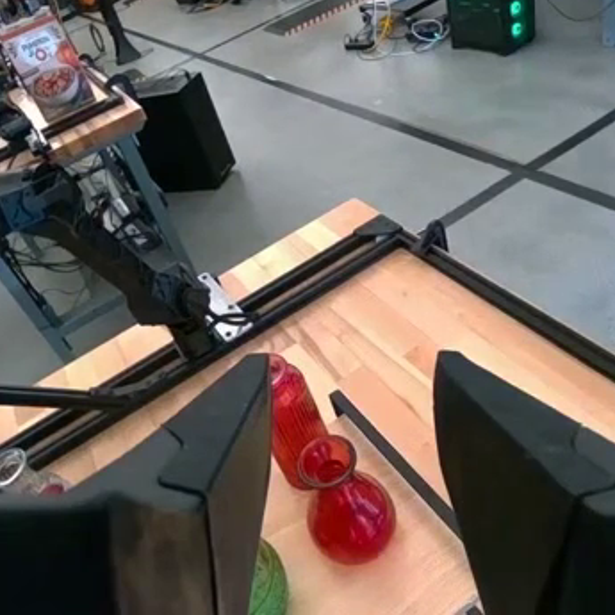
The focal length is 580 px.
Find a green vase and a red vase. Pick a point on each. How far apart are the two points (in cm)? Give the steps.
Green vase: at (270, 580), depth ≈ 39.4 cm
Red vase: at (350, 508), depth ≈ 42.0 cm
Gap in the image plane ≈ 7.0 cm
Depth gap = 42.0 - 39.4 = 2.6 cm
Total distance = sqrt(gap in the image plane^2 + depth gap^2) = sqrt(7.0^2 + 2.6^2) = 7.5 cm
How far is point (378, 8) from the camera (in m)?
4.125
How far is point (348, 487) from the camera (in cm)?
41.7
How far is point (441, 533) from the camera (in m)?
0.446
